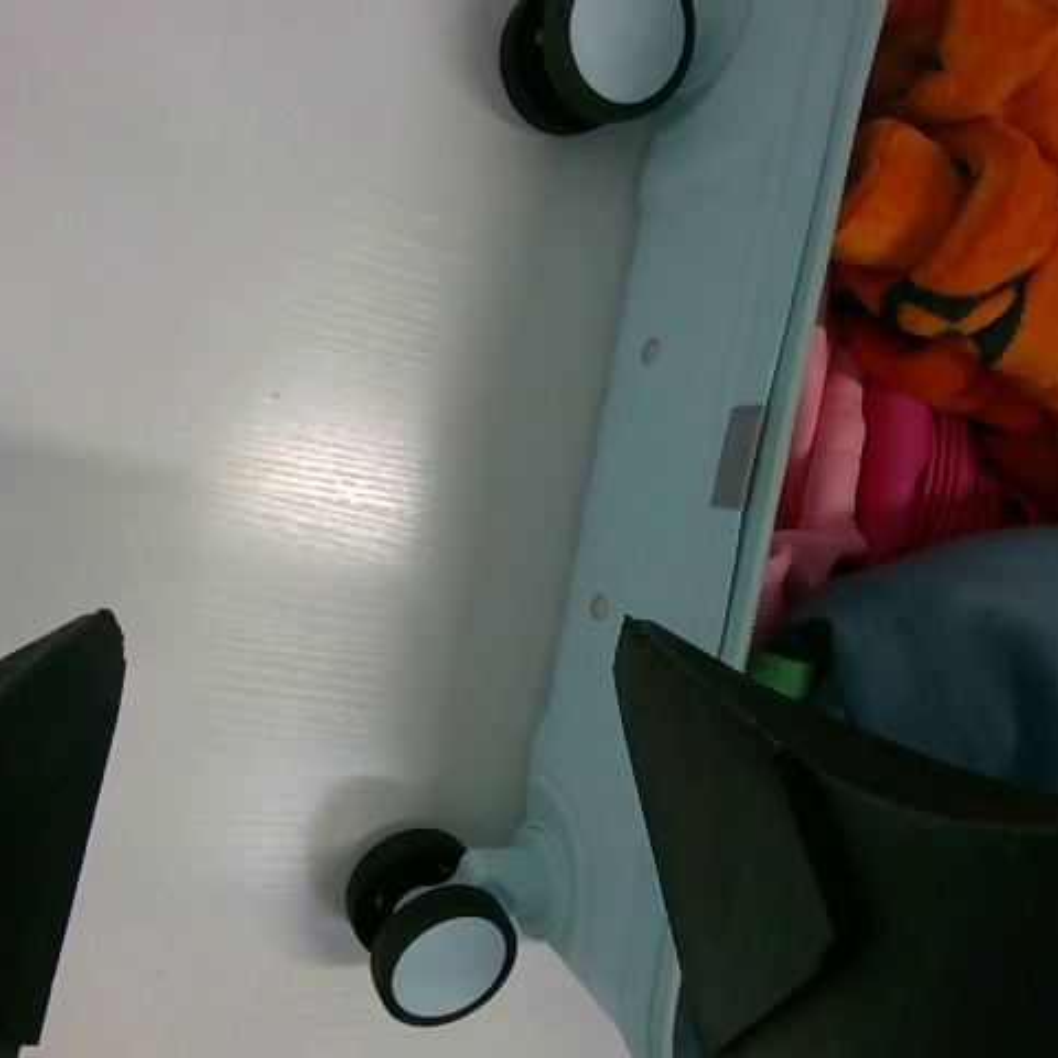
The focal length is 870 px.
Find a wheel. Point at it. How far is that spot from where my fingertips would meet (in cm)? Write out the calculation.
Where the fingertips would meet: at (372, 638), depth ~ 14.9 cm
Wheel: at (444, 948), depth ~ 30.7 cm
Ahead = object depth - fingertip depth = 30.7 - 14.9 = 15.8 cm
Right of the fingertips ~ 1.8 cm
Down from the fingertips ~ 13.1 cm
Total distance = sqrt(ahead**2 + right**2 + down**2) = sqrt(15.8**2 + 1.8**2 + 13.1**2) = 20.6 cm
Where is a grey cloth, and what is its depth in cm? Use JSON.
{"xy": [964, 651], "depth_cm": 27.0}
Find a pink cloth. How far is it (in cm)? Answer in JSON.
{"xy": [929, 486], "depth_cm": 34.7}
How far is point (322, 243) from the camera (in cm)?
31.0
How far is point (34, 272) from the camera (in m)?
0.28
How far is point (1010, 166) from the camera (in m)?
0.26
